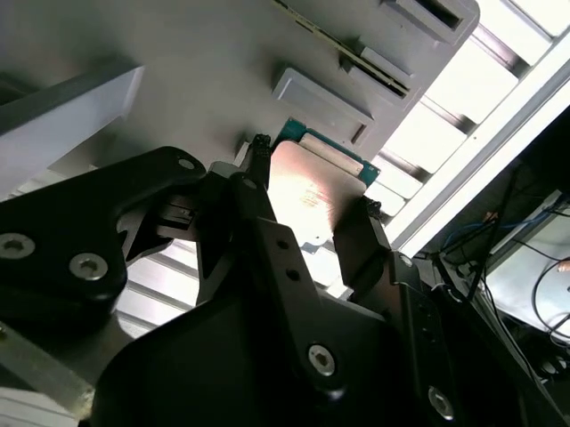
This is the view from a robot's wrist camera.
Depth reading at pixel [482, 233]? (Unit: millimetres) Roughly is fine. 1169
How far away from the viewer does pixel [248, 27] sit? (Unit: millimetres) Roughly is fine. 182
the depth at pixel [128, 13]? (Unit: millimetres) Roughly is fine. 180
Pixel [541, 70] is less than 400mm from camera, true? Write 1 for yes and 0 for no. 1
